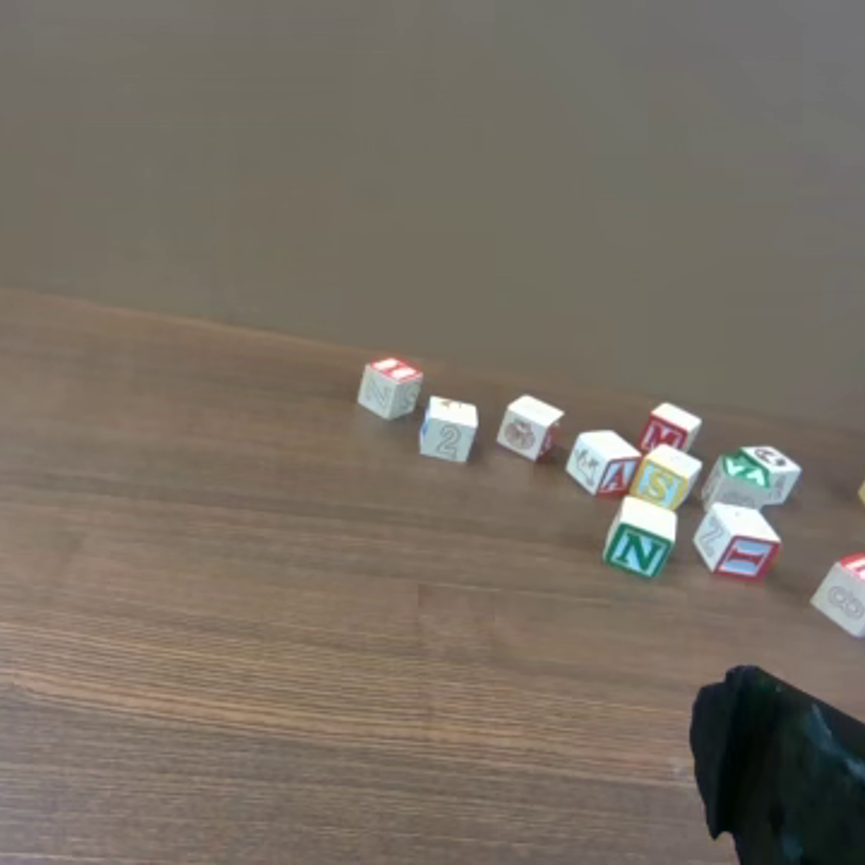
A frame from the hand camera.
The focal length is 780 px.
**Question:** In this picture, how far from the camera is the pale cube near (606, 457) (centimetres)? Leave out the unit.
**Answer:** 49.3

**Question:** What's the grasp width for the pale cube near (606, 457) (centimetres)? Leave out the unit.
**Answer:** 3.9

